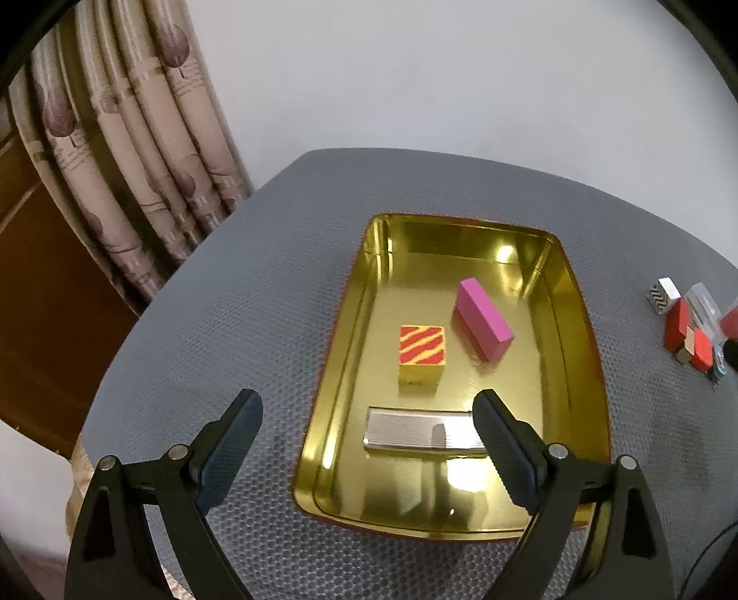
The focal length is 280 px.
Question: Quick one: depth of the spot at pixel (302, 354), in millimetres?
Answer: 211 mm.

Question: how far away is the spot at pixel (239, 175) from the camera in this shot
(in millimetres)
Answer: 549 mm.

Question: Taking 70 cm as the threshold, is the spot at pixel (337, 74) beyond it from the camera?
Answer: No.

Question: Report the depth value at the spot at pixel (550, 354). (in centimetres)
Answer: 17.8 cm.

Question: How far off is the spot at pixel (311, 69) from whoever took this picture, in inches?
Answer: 13.6 in.

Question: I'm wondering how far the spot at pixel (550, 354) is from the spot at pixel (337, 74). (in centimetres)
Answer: 48.6 cm.

